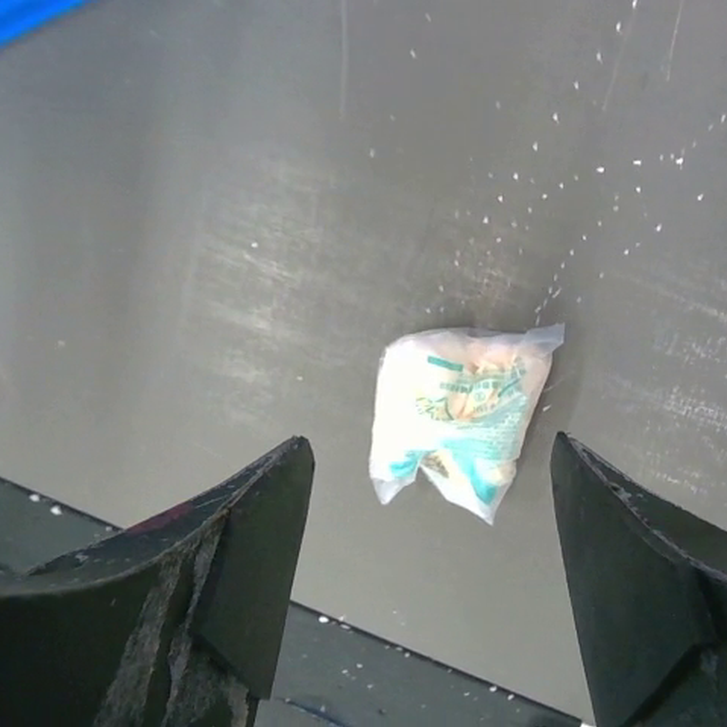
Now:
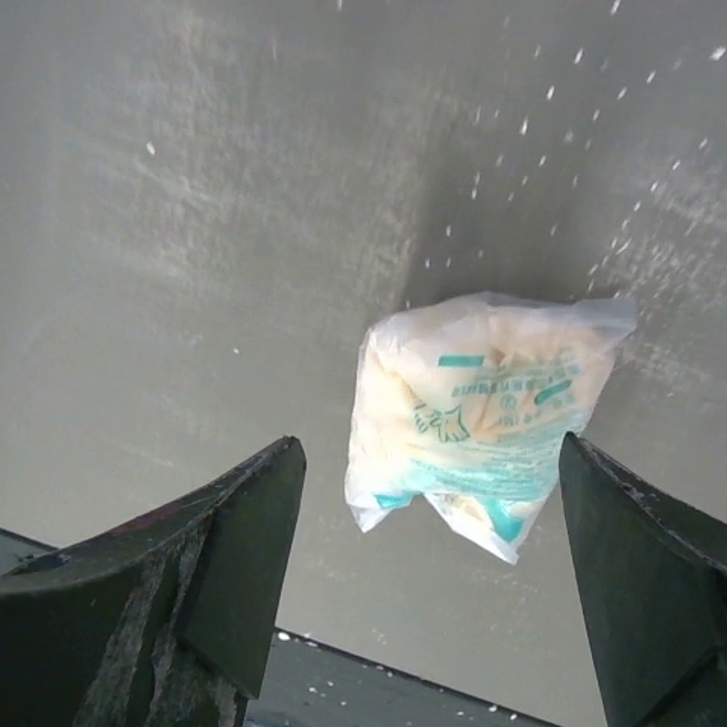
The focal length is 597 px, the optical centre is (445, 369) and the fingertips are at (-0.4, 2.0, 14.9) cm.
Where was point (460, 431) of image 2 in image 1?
[447, 416]
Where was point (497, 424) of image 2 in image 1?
[472, 412]
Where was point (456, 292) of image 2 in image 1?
[446, 326]
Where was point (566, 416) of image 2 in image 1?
[516, 399]
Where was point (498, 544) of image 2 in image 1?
[481, 507]
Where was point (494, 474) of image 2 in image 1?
[471, 447]
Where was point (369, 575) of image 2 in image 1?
[389, 553]
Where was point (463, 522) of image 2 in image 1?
[453, 490]
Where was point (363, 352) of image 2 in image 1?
[382, 363]
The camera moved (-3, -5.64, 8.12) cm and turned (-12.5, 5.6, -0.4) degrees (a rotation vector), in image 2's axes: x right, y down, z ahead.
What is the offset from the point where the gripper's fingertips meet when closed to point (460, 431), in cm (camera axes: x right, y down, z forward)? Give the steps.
In image 1: (447, 416)
Lens distortion: small
Corrected for the turn = (447, 416) rotated by (12.5, -5.6, 0.4) degrees = (388, 285)
Parallax in y = 285 - 431 = -146 px
Pixels from centre = 285 - 369 = -84 px
Depth = (focal length · move down - pixels from centre · move ahead) / parallax = (597 · (-5.64) - (-84) · 8.12) / (-146) = (-3367.08 - (-682.08)) / (-146) = -2685 / (-146) = 18.4 cm
Right of the camera = (x - centre x) · depth / focal length = (460 - 445) · 18.4 / 597 = 0.5 cm
Down from the camera = (y - centre y) · depth / focal length = (431 - 369) · 18.4 / 597 = 1.9 cm
From the fingertips = (right, down, depth) - fingertips = (0.5, 1.9, 18.4) - (-0.4, 2.0, 14.9) = (0.9, -0.1, 3.5) cm
Is that point where the fingertips would close? no
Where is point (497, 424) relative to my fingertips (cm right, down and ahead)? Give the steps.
In image 1: (472, 412)
Lens distortion: small
Corrected for the turn = (472, 412) rotated by (12.5, -5.6, 0.4) degrees = (414, 281)
Parallax in y = 281 - 424 = -143 px
Pixels from centre = 281 - 369 = -88 px
Depth = (focal length · move down - pixels from centre · move ahead) / parallax = (597 · (-5.64) - (-88) · 8.12) / (-143) = (-3367.08 - (-714.56)) / (-143) = -2652.52 / (-143) = 18.5 cm
Right of the camera = (x - centre x) · depth / focal length = (497 - 445) · 18.5 / 597 = 1.6 cm
Down from the camera = (y - centre y) · depth / focal length = (424 - 369) · 18.5 / 597 = 1.7 cm
From the fingertips = (right, down, depth) - fingertips = (1.6, 1.7, 18.5) - (-0.4, 2.0, 14.9) = (2.0, -0.3, 3.6) cm
Is that point where the fingertips would close? no
